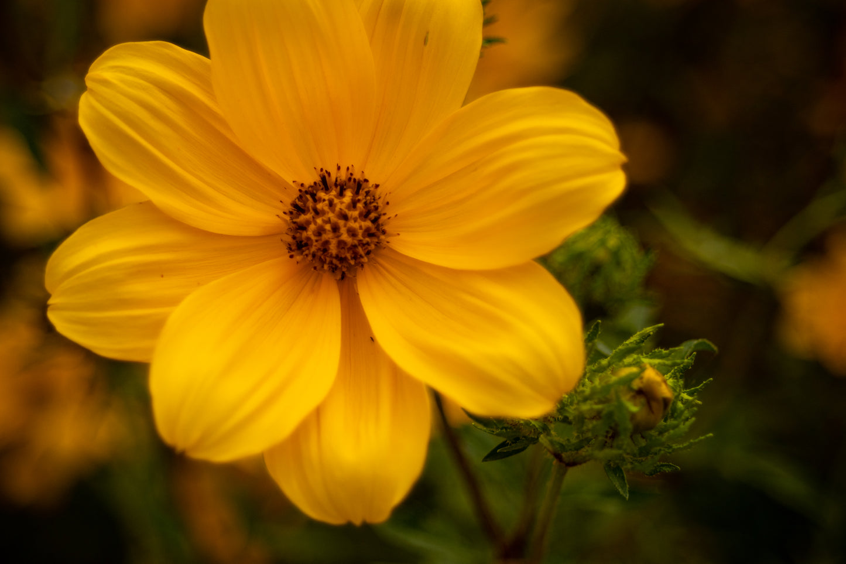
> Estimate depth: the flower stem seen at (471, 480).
Measured from the camera, the flower stem seen at (471, 480) is 11.3 cm away.
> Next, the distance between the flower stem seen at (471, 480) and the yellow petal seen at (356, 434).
The distance of the flower stem seen at (471, 480) from the yellow petal seen at (356, 434) is about 2.1 cm.
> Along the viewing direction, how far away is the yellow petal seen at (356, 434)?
The yellow petal seen at (356, 434) has a depth from the camera of 9.6 cm.
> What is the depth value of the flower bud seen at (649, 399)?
The distance from the camera to the flower bud seen at (649, 399) is 9.1 cm.
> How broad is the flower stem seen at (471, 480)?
The width across the flower stem seen at (471, 480) works out to 0.1 cm.
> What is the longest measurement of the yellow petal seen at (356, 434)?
At its longest, the yellow petal seen at (356, 434) measures roughly 2.0 cm.
